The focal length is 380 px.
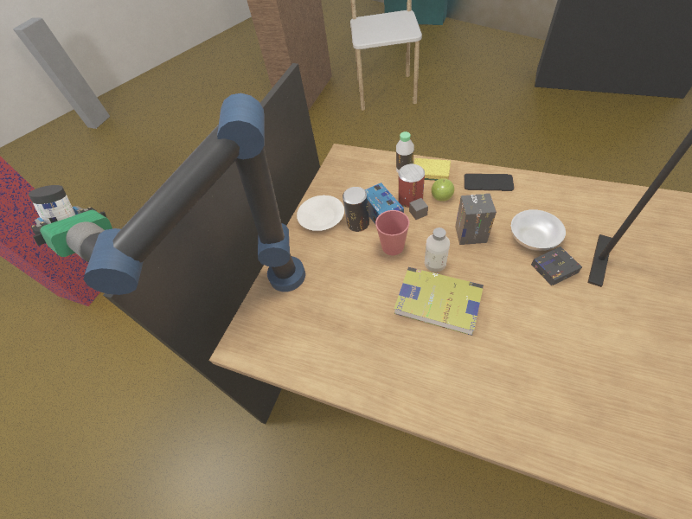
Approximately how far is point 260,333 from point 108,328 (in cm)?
138.0

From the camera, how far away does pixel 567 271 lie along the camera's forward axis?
907mm

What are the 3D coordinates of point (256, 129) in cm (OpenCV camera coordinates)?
(-14.6, -21.2, 61.1)

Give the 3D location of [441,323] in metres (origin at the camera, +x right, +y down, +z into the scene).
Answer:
(0.224, 0.151, 0.880)

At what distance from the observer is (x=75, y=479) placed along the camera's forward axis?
4.878ft

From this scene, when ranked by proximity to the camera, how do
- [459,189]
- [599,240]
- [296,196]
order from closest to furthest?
1. [599,240]
2. [459,189]
3. [296,196]

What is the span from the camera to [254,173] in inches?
27.41

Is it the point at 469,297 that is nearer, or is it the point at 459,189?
the point at 469,297

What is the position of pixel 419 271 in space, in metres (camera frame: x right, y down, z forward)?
(0.187, 0.030, 0.957)

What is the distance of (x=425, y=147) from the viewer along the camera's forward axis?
2430 millimetres

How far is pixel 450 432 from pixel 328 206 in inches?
27.66

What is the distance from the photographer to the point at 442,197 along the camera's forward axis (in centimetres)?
108.8

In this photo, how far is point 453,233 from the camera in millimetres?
1049

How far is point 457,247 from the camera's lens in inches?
40.08

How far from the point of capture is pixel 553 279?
0.903 meters

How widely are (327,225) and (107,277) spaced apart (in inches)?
24.42

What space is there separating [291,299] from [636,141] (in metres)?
2.408

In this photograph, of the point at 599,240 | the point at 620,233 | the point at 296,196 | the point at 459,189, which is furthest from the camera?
the point at 296,196

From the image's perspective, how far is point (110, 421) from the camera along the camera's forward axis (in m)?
1.608

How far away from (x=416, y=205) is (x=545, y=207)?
0.365m

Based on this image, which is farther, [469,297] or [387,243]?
[387,243]

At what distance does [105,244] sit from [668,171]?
39.53 inches
